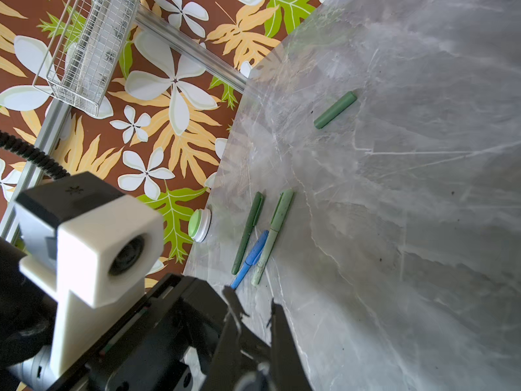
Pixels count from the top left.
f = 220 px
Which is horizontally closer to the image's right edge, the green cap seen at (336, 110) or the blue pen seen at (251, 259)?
The green cap.
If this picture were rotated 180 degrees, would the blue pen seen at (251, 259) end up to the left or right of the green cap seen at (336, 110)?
Right.
